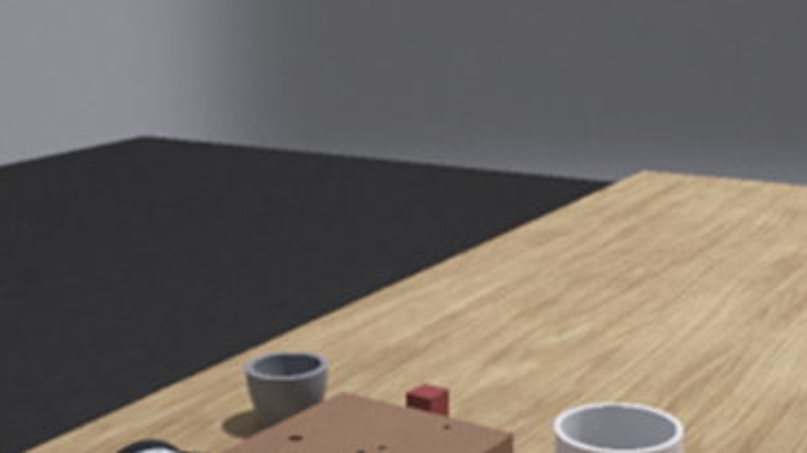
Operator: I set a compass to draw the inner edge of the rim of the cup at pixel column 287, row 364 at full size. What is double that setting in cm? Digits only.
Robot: 4.2
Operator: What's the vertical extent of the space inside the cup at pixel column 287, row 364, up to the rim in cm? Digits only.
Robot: 3.3
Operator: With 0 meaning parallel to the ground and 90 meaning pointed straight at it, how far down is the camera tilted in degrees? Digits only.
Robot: 14
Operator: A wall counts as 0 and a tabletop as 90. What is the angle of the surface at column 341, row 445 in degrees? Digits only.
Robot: 90
